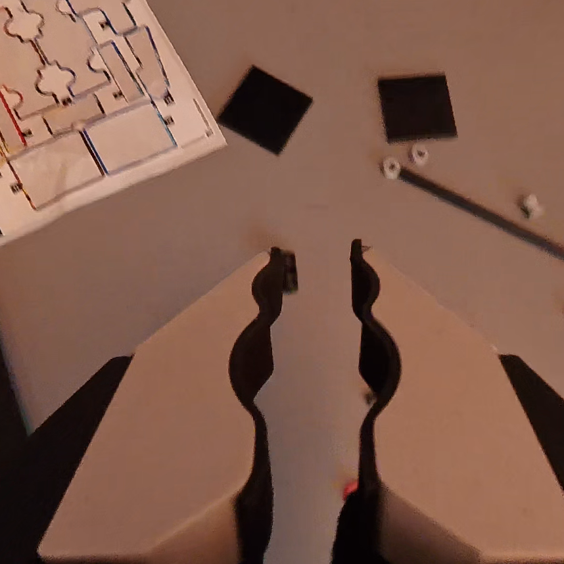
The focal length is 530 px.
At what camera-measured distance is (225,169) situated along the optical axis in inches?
9.33

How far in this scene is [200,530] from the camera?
0.066 meters

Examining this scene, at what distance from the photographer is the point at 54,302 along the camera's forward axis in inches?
8.68

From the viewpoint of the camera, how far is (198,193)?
9.20 inches

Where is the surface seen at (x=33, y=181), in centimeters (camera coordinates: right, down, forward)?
(-10.2, -4.1, 23.1)

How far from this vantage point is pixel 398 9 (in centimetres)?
25.9

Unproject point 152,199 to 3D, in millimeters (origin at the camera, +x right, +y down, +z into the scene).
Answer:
(-54, -35, 232)

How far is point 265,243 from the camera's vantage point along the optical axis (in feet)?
0.751

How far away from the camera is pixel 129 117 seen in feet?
0.785

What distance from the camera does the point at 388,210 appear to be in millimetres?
234

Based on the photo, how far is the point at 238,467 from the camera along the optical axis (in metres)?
0.073
